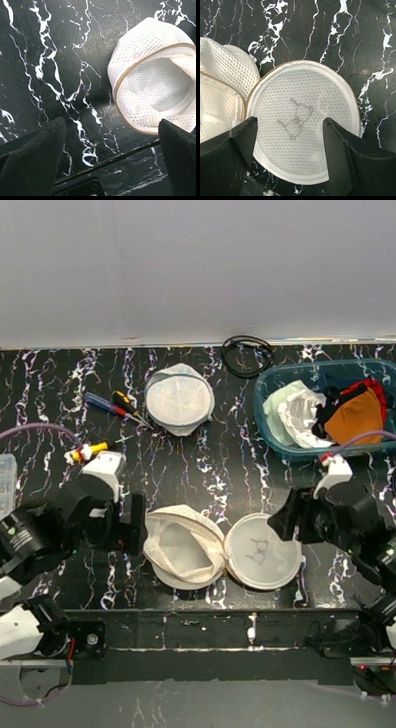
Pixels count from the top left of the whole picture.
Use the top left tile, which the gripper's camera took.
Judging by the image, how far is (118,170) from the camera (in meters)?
0.323

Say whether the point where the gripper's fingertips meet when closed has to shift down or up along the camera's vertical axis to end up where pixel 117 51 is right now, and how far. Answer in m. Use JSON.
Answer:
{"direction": "up", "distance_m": 0.074}

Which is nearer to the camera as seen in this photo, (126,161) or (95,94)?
(95,94)

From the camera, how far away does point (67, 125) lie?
306mm

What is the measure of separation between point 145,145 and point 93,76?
158 millimetres

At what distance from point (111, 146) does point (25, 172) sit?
0.244 metres

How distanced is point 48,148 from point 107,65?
0.685 ft

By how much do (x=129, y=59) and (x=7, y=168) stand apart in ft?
0.529

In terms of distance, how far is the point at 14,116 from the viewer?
30.0cm

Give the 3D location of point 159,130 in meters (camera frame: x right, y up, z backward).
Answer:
(0.050, -0.026, -0.139)

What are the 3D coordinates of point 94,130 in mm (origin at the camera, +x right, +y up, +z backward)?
(-5, -57, -309)

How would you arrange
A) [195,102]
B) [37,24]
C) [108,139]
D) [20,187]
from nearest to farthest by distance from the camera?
[20,187] → [195,102] → [37,24] → [108,139]

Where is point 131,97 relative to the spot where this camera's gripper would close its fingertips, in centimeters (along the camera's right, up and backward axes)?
(2.8, 1.9, -5.7)

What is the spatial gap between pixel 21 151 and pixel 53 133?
4.0 centimetres

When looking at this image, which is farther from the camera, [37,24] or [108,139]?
[108,139]

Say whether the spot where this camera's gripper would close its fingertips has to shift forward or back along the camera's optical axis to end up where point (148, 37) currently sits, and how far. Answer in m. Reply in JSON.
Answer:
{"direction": "forward", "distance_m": 0.060}

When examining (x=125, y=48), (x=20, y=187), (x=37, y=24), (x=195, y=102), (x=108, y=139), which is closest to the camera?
(x=20, y=187)

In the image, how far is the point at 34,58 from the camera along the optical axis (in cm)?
28.9

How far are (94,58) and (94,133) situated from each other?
12.9 centimetres

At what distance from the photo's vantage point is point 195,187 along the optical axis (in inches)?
2.96

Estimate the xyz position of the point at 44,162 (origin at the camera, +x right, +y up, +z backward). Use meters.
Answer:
(-0.030, -0.037, -0.104)

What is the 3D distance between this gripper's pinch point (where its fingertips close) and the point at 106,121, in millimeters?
160

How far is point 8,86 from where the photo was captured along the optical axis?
293mm

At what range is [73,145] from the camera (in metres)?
0.311

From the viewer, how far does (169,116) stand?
0.249 meters

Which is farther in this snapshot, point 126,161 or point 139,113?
point 126,161

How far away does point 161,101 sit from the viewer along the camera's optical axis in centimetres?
30.6
